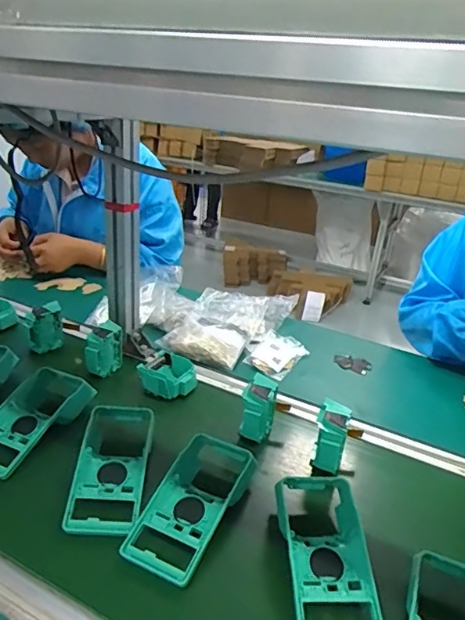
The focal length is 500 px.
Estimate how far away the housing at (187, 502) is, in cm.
57.7
